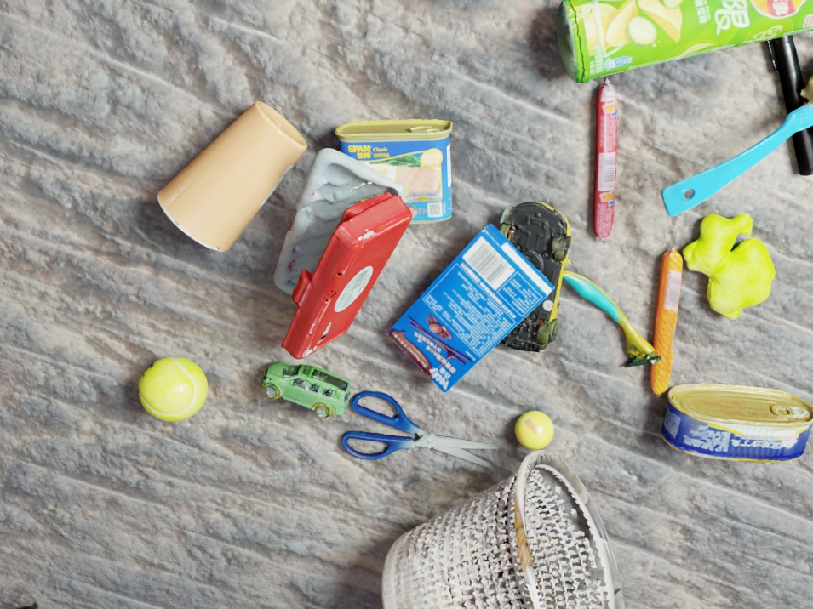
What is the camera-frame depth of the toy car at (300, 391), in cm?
79.3
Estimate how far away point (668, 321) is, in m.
0.767
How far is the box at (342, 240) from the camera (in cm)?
68.8
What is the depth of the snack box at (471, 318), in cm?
74.1
